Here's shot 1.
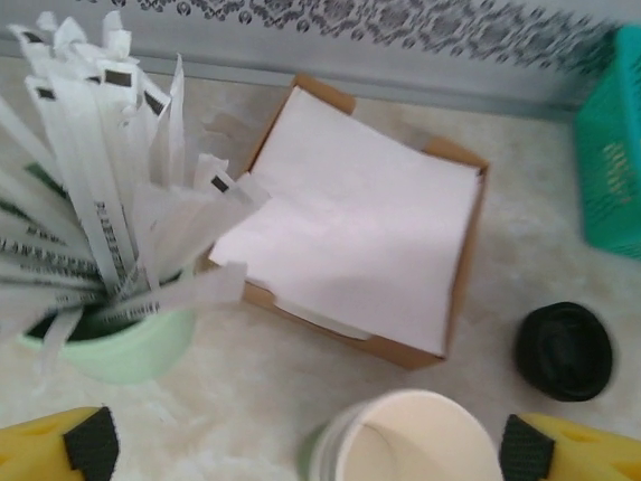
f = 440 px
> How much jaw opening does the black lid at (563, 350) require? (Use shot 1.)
93 millimetres.
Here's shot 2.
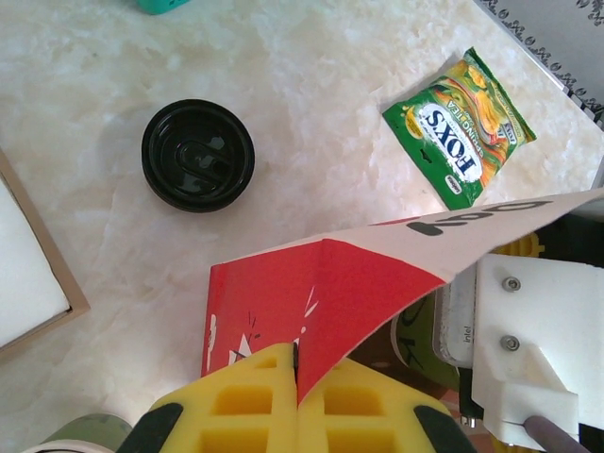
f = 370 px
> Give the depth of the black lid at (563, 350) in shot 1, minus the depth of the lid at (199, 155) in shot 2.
99 millimetres.
